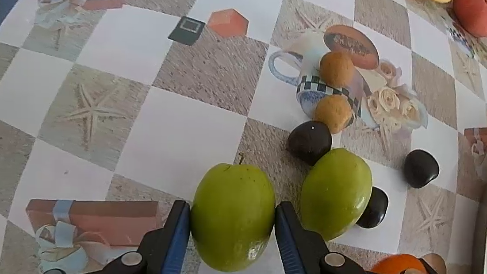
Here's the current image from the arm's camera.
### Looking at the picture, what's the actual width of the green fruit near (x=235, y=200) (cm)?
Approx. 3.6cm

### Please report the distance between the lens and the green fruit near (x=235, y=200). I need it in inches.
Approx. 4.3in

